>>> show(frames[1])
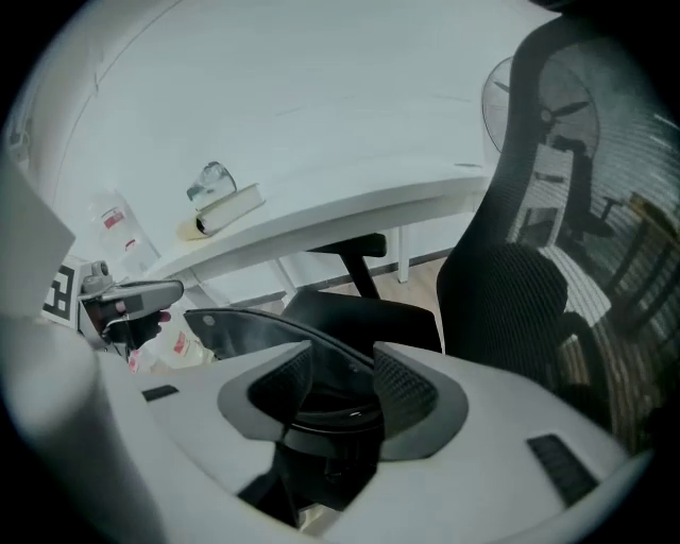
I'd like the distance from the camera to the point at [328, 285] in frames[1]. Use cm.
126.7 cm.
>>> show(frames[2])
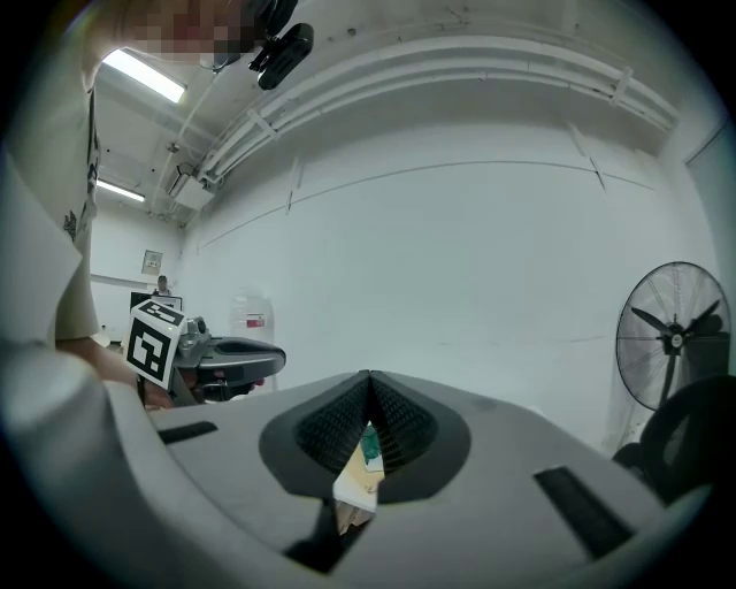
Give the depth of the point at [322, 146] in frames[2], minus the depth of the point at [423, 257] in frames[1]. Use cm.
31.0 cm.
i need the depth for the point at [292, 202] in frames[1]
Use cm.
25.6 cm.
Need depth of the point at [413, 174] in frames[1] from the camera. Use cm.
24.9 cm.
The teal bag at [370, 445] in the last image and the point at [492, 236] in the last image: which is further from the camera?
The point at [492, 236] in the last image.
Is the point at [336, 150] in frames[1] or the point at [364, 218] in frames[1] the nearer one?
The point at [364, 218] in frames[1].
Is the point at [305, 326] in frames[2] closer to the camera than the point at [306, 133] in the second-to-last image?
Nope.
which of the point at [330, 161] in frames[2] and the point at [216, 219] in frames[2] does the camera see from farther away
The point at [216, 219] in frames[2].
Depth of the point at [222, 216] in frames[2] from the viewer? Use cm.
219.0 cm.
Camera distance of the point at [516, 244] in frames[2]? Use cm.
79.0 cm.
